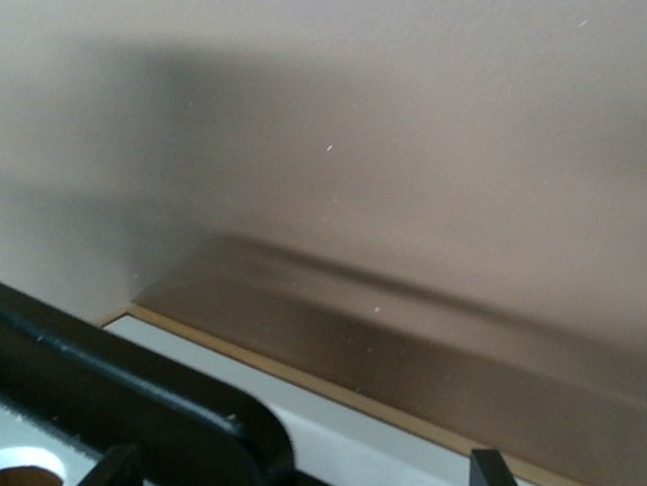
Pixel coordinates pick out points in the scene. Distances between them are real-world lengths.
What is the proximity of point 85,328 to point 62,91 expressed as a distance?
20.5 cm

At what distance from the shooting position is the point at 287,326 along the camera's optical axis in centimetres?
34.7

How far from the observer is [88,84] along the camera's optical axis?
0.368 m

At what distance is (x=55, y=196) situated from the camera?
431 millimetres

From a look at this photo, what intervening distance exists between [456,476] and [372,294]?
102 mm

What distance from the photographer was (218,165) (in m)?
0.332

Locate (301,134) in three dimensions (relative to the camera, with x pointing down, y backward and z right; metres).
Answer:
(-0.056, -0.294, -0.011)

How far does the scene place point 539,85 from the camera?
22.5 centimetres

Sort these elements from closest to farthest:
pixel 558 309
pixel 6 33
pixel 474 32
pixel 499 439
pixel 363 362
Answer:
pixel 474 32, pixel 558 309, pixel 499 439, pixel 363 362, pixel 6 33

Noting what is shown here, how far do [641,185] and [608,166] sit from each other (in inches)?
0.58

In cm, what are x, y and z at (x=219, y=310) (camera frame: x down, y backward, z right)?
(4.5, -37.5, -6.9)

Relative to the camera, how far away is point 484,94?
23.8 cm

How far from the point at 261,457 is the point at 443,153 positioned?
0.501 ft

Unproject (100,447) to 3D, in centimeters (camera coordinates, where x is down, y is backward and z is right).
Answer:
(9.0, -24.7, -9.8)

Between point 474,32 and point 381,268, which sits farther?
point 381,268

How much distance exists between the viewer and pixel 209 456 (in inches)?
9.65

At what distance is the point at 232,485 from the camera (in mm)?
235

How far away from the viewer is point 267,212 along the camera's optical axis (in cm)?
32.5

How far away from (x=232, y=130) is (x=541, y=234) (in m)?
0.175

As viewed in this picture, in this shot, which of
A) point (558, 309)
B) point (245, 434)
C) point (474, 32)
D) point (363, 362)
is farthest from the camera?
point (363, 362)

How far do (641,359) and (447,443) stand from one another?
0.359 feet

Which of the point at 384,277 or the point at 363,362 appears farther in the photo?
the point at 363,362

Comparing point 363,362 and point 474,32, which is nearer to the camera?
point 474,32
